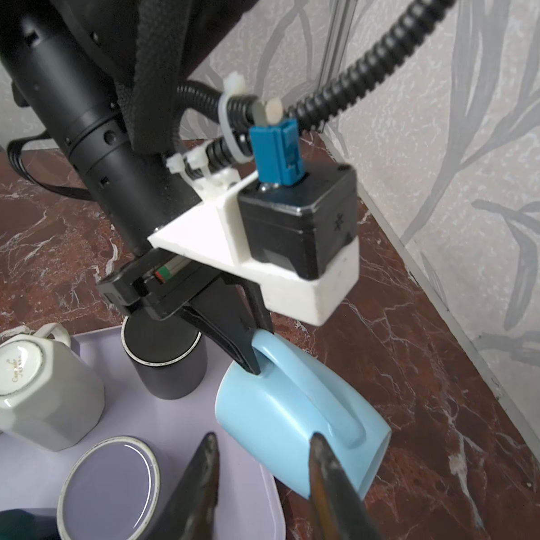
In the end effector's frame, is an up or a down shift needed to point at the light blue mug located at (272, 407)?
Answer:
down
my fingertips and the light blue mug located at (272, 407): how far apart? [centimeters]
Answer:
11.0 cm
